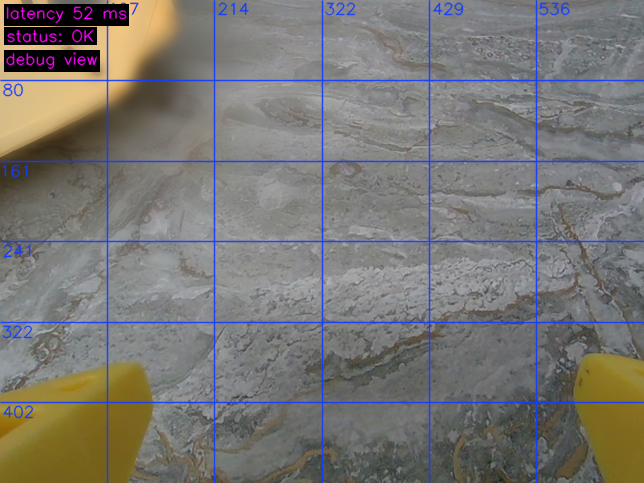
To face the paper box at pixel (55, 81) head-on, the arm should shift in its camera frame up.
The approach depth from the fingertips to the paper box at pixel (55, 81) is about 0.17 m.
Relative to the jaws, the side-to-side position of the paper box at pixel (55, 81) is 0.16 m left.
